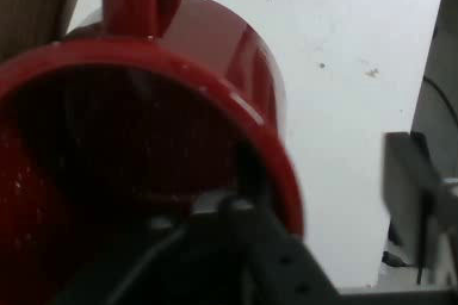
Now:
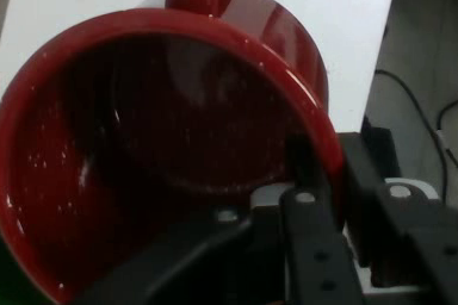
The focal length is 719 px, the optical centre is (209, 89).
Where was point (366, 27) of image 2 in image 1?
[414, 29]
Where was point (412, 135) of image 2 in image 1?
[445, 140]
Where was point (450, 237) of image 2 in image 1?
on the gripper
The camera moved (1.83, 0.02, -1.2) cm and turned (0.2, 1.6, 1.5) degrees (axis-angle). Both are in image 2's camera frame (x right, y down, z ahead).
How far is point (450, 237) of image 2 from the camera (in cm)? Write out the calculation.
Match in image 1: it moves with the camera, so can't triangulate
Estimated depth: about 12.4 cm
